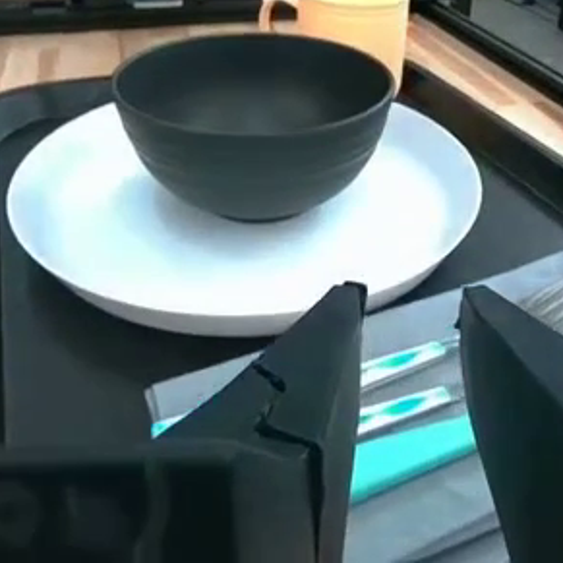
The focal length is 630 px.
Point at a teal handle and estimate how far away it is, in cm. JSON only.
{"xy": [413, 453], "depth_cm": 21.7}
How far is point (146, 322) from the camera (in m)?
0.27
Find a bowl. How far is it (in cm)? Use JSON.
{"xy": [254, 109], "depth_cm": 40.6}
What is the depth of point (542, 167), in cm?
40.6
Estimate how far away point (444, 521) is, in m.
0.19
